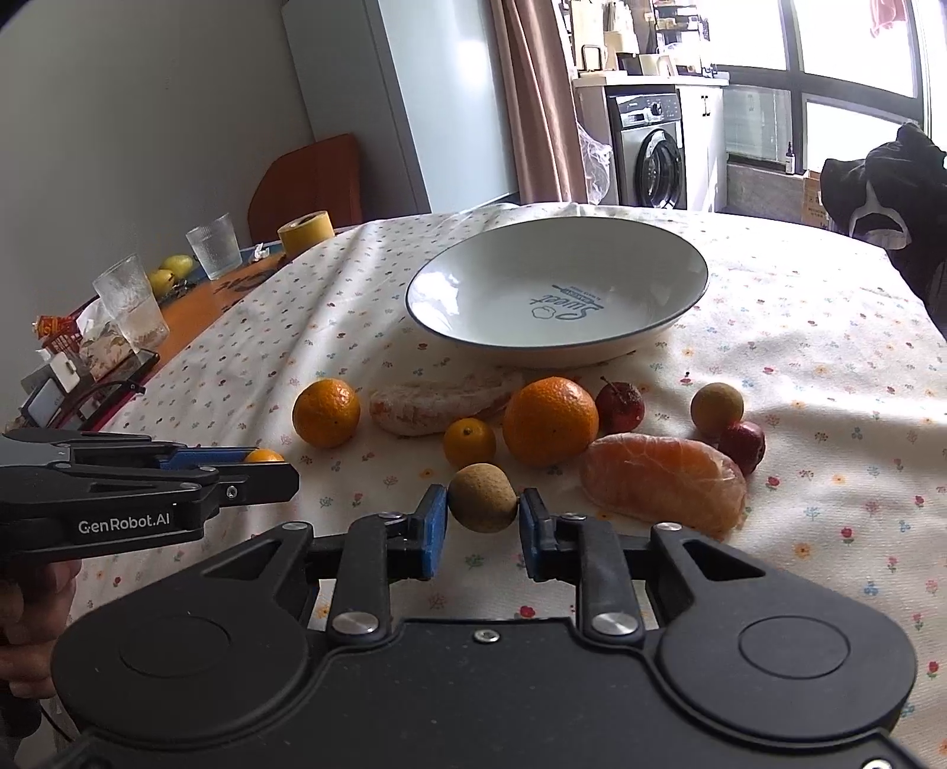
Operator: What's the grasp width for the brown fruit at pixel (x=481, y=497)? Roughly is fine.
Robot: 2 centimeters
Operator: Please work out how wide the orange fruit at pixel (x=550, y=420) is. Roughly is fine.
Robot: 4 centimeters
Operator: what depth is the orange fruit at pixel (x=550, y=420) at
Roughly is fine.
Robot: 18 centimeters
